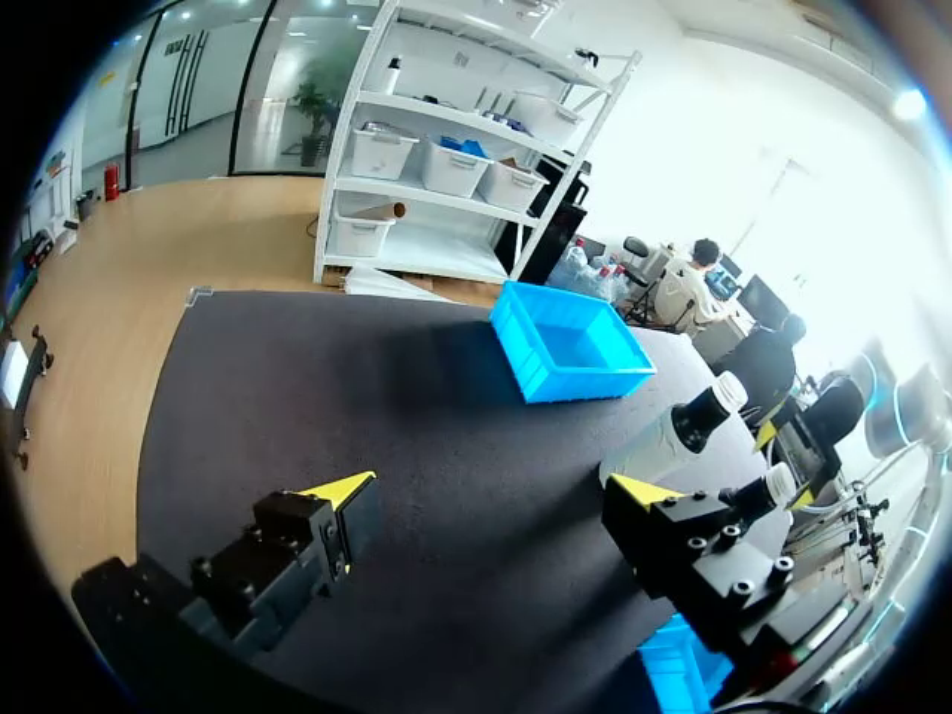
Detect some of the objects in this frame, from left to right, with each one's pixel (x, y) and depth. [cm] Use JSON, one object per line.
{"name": "white storage bin", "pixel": [348, 235], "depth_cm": 129.1}
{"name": "white storage bin", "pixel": [377, 153], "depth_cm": 105.1}
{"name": "cardboard tube", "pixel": [394, 210], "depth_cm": 128.0}
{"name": "white metal shelf", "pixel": [408, 188], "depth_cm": 119.0}
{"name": "white metal shelf", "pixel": [408, 247], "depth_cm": 161.6}
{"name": "white storage bin", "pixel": [449, 171], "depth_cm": 119.8}
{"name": "white metal shelf", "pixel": [473, 121], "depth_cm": 106.6}
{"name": "white storage bin", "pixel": [502, 185], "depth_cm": 132.9}
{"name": "white storage bin", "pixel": [551, 122], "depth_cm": 113.9}
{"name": "blue plastic bin", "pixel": [560, 345], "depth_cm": 50.7}
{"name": "clear bottle", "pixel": [564, 274], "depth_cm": 201.1}
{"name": "black office chair", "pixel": [635, 246], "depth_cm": 210.5}
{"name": "white bottle", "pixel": [677, 438], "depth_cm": 27.1}

